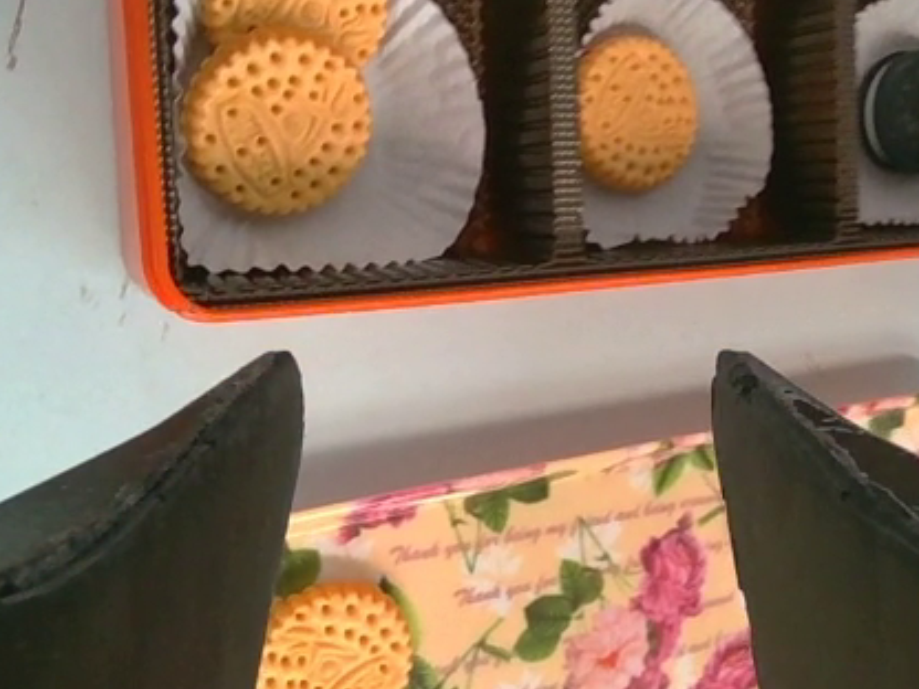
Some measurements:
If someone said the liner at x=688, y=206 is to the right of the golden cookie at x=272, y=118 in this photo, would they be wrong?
No.
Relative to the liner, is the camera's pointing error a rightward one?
No.
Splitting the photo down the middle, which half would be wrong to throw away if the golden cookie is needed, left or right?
Left.
